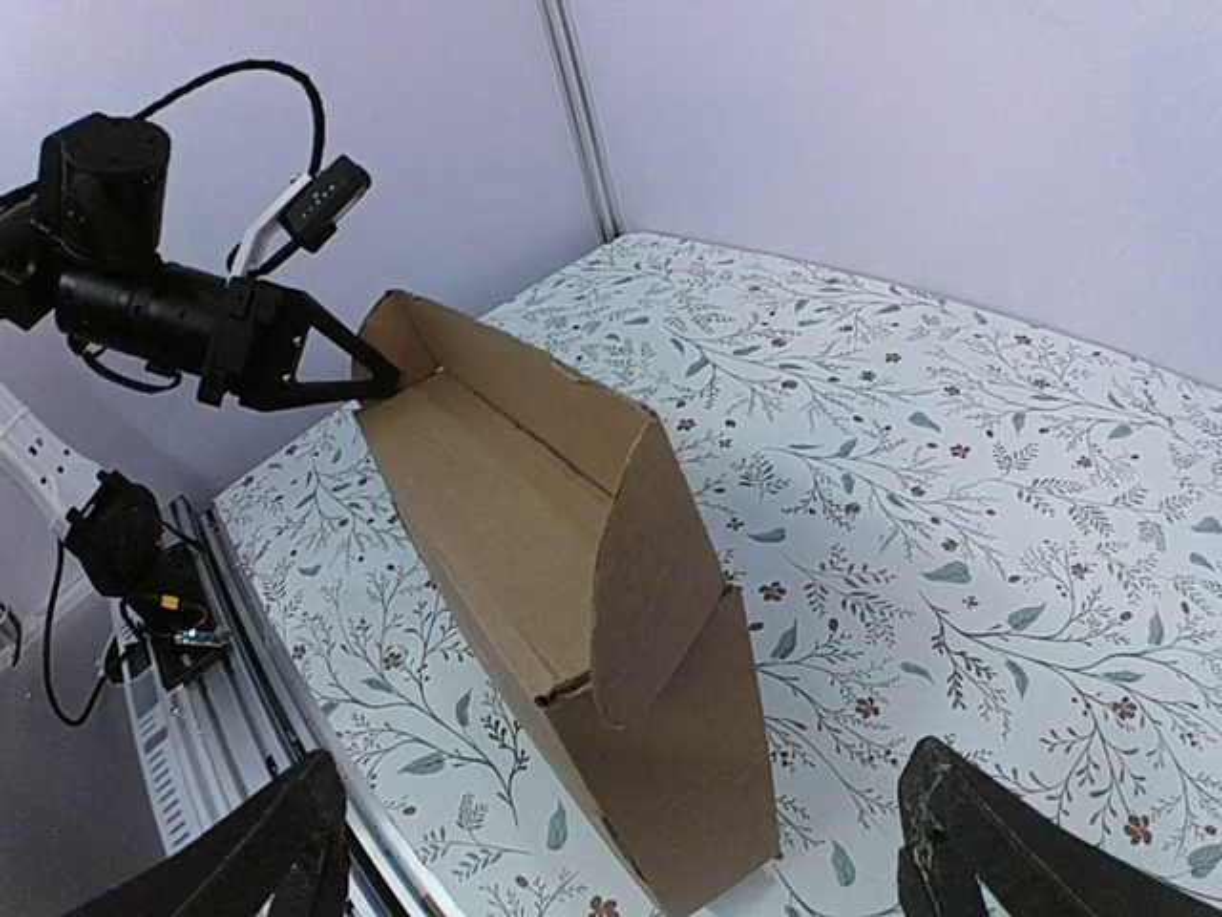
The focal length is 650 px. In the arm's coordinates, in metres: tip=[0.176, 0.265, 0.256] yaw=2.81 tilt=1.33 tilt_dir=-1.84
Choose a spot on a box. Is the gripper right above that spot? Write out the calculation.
Box: at (537, 486)
Where the gripper would land: below the image
Offset right in the image ≈ -0.041 m
Offset up in the image ≈ 0.137 m
Image right, in the arm's axes = (cos(yaw), sin(yaw)) = (cos(2.81), sin(2.81)) = (-0.946, 0.326)
Image up, in the arm's axes = (-sin(yaw), cos(yaw)) = (-0.326, -0.946)
Move = offset right × image right + offset up × image up = -0.041 × (-0.946, 0.326) + 0.137 × (-0.326, -0.946) = (-0.006, -0.143) m
Target = tip + move = (0.176, 0.265) + (-0.006, -0.143) = (0.170, 0.122) m
Distance to move = √((-0.006)² + (-0.143)²) = 0.143 m
Lined up (within 0.02 m)? 0.143 ≥ 0.02, so no
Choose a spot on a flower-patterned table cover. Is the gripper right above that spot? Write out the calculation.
Flower-patterned table cover: at (961, 501)
Where the gripper would land: below the image
Offset right in the image ≈ 0.201 m
Offset up in the image ≈ 0.273 m
Image right, in the arm's axes = (cos(yaw), sin(yaw)) = (cos(2.81), sin(2.81)) = (-0.946, 0.326)
Image up, in the arm's axes = (-sin(yaw), cos(yaw)) = (-0.326, -0.946)
Move = offset right × image right + offset up × image up = 0.201 × (-0.946, 0.326) + 0.273 × (-0.326, -0.946) = (-0.279, -0.193) m
Target = tip + move = (0.176, 0.265) + (-0.279, -0.193) = (-0.103, 0.072) m
Distance to move = √((-0.279)² + (-0.193)²) = 0.339 m
Lined up (within 0.02 m)? 0.339 ≥ 0.02, so no
